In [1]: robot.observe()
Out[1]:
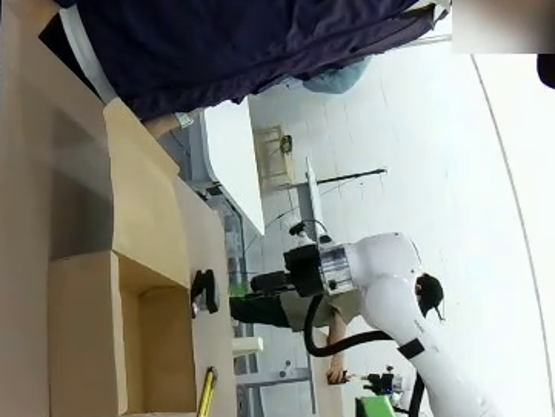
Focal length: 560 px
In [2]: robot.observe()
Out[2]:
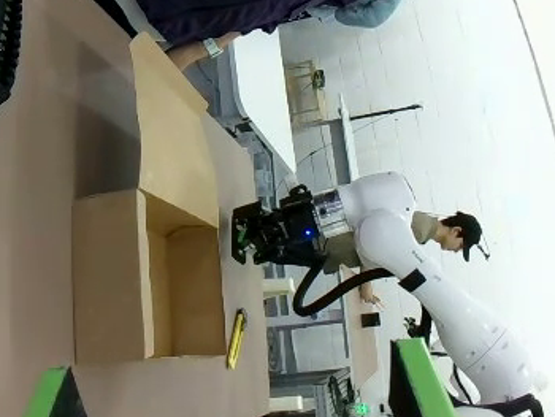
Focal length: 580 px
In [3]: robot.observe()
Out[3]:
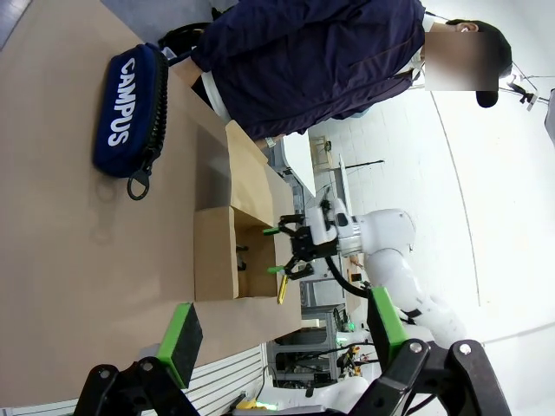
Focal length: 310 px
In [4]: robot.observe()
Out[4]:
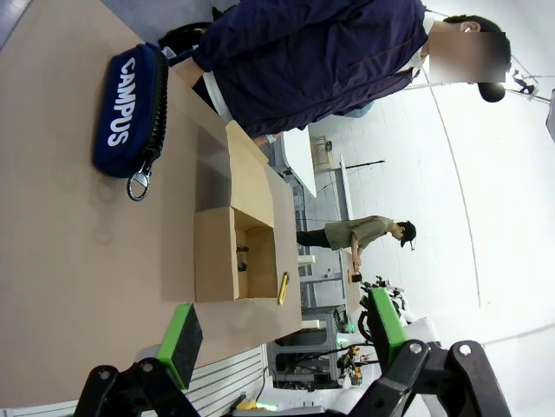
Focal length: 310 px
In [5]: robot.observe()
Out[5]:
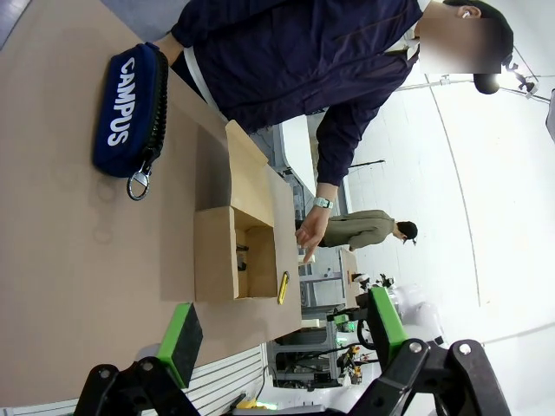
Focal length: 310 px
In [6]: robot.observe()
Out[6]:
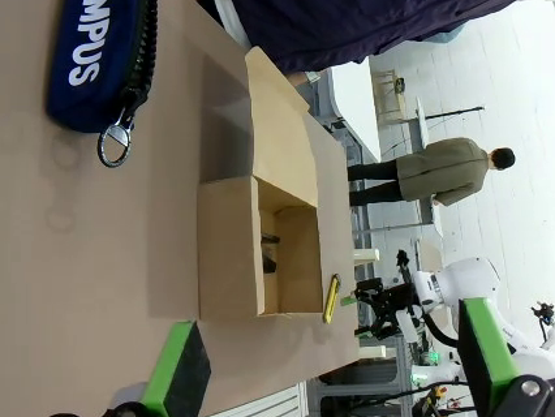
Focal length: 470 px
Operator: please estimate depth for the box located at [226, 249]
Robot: 60.5 cm
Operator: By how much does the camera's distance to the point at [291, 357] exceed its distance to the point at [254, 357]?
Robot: 12.2 cm
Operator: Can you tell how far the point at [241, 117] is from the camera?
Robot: 78.3 cm
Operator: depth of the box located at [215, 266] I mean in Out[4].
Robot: 58.6 cm
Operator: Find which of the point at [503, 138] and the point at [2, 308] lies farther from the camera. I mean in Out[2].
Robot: The point at [503, 138]
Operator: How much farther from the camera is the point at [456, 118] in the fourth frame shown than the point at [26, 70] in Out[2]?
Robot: 359.0 cm
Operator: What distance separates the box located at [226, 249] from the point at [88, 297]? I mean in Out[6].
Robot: 21.2 cm
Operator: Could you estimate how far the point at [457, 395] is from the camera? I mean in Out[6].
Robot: 303.3 cm
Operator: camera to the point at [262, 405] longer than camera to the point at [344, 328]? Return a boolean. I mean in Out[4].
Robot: False
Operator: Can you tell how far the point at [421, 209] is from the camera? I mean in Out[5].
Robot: 412.4 cm
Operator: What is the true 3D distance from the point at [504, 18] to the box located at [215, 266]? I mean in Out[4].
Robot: 603.6 cm
